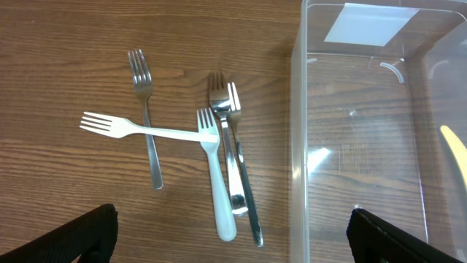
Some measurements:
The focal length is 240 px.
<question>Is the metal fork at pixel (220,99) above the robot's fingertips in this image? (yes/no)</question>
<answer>Yes.</answer>
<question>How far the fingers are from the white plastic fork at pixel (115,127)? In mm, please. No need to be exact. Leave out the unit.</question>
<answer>262</answer>
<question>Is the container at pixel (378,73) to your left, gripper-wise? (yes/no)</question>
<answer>No.</answer>
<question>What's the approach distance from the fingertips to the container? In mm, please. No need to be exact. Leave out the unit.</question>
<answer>261</answer>
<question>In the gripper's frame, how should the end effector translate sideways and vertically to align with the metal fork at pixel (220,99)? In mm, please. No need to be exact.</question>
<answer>left by 18, down by 25</answer>
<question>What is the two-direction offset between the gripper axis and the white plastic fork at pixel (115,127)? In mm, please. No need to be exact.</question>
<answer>left by 153, down by 56</answer>
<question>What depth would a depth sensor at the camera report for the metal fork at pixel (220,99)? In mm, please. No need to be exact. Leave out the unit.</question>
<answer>308</answer>
